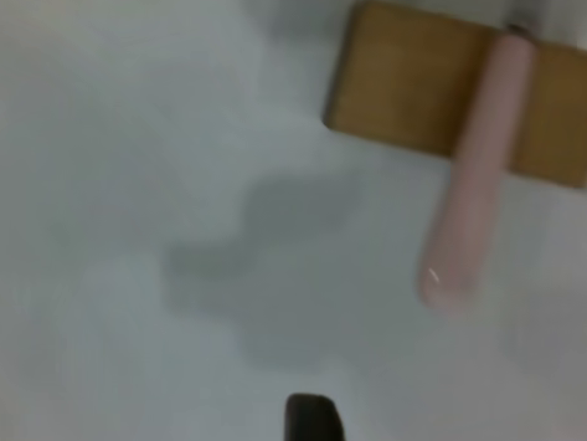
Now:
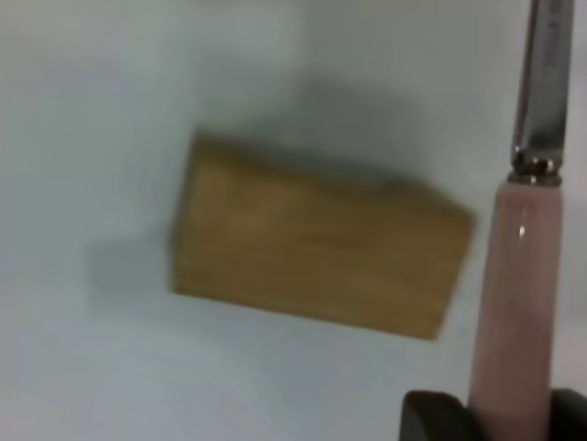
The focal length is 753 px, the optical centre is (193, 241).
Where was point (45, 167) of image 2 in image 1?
[196, 52]
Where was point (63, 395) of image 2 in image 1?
[195, 281]
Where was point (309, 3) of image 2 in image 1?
out of view
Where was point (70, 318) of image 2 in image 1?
[207, 204]
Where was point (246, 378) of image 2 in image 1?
[371, 273]
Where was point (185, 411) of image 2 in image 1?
[309, 304]
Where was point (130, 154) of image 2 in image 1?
[277, 41]
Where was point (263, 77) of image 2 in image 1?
out of view
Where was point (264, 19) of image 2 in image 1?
out of view
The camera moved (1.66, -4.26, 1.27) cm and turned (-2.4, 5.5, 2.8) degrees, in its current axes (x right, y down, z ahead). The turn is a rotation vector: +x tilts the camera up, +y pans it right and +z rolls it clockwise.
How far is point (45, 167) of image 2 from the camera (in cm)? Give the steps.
Match in image 1: (196, 52)
Lens distortion: small
With the camera's turn undone = (196, 52) rotated by (2.4, -5.5, -2.8) degrees = (113, 19)
Disparity in y = 19 - 167 = -148 px
Pixels from centre = 19 - 241 = -222 px
Depth = (focal length * move down - pixels from centre * move ahead) / disparity = (753 * (-4.26) - (-222) * 1.27) / (-148) = (-3207.78 - (-281.94)) / (-148) = -2925.84 / (-148) = 19.8 cm
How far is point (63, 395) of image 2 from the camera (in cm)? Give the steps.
Match in image 1: (195, 281)
Lens distortion: small
With the camera's turn undone = (195, 281) rotated by (2.4, -5.5, -2.8) degrees = (124, 251)
Disparity in y = 251 - 395 = -144 px
Pixels from centre = 251 - 241 = 10 px
Depth = (focal length * move down - pixels from centre * move ahead) / disparity = (753 * (-4.26) - 10 * 1.27) / (-144) = (-3207.78 - 12.7) / (-144) = -3220.48 / (-144) = 22.4 cm
